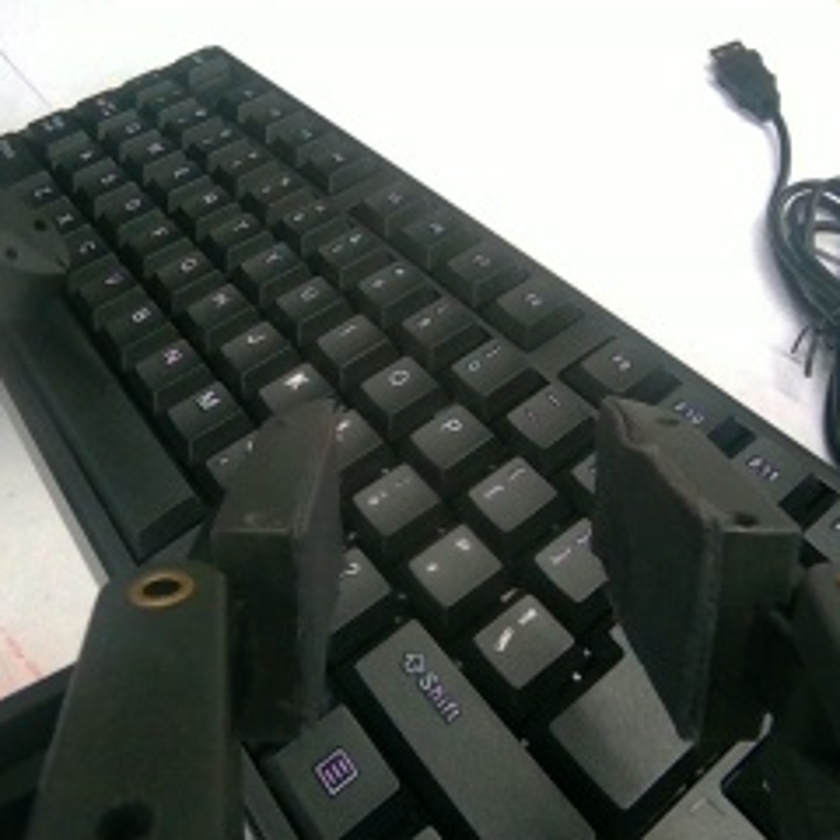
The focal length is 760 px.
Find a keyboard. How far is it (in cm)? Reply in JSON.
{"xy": [285, 281], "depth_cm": 20.1}
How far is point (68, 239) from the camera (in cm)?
22.2
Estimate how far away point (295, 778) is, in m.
0.12
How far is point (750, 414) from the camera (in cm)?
16.1
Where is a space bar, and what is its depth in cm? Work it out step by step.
Location: (152, 502)
Endpoints: (72, 448), (135, 410)
Apparent span = √((135 - 72)² + (448 - 410)²) = 74 px
Physical span ≈ 1.6 cm
Depth = focal length · physical span / apparent span = 760 · 1.6 / 74 = 16.4 cm
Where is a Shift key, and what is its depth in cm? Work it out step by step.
Location: (491, 796)
Endpoints: (420, 793), (501, 725)
Apparent span = √((501 - 420)² + (793 - 725)²) = 106 px
Physical span ≈ 1.7 cm
Depth = focal length · physical span / apparent span = 760 · 1.7 / 106 = 12.2 cm
